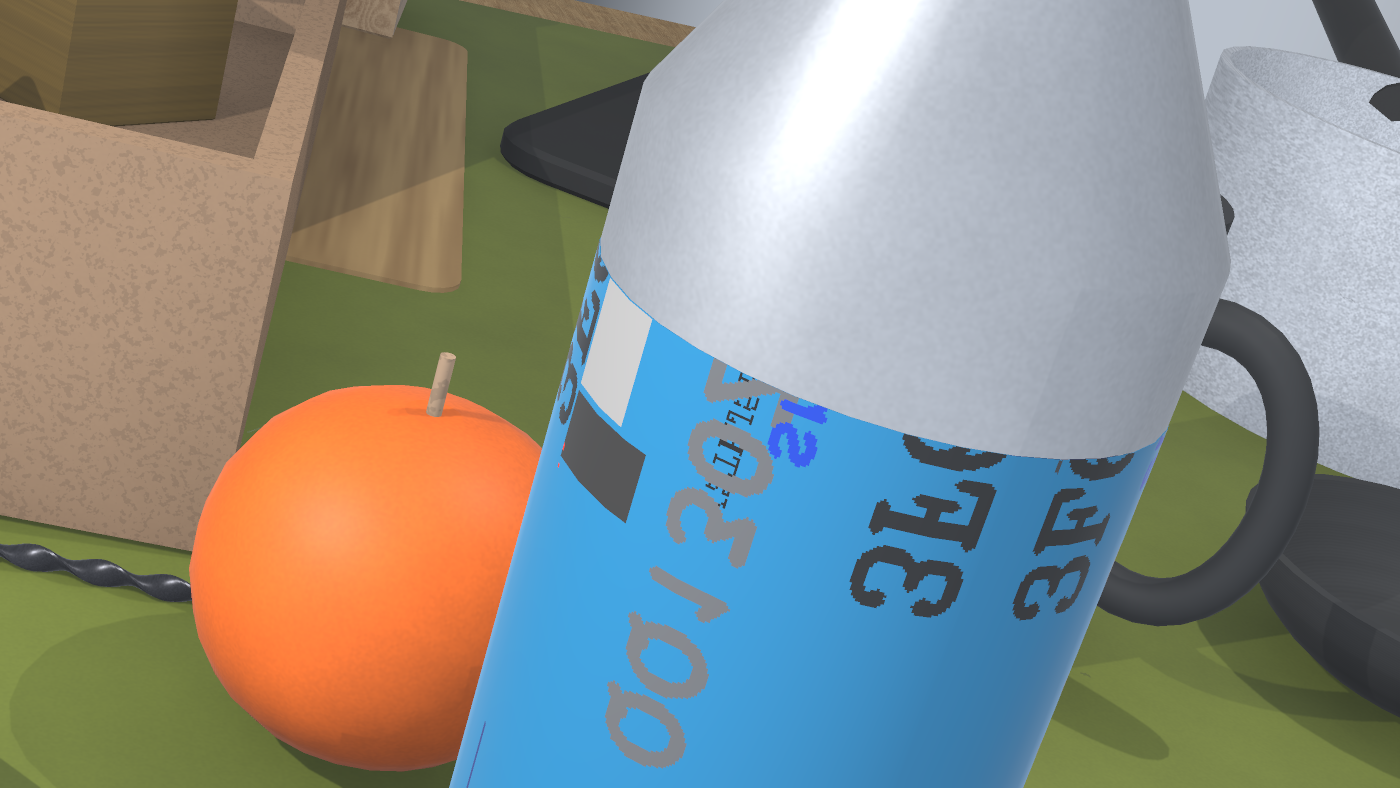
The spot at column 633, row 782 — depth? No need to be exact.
22cm
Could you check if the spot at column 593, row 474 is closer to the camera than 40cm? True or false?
true
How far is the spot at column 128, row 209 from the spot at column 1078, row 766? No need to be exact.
21cm
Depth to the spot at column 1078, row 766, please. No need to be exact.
39cm
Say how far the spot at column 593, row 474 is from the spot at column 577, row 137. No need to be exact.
45cm
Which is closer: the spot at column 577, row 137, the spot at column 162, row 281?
the spot at column 162, row 281
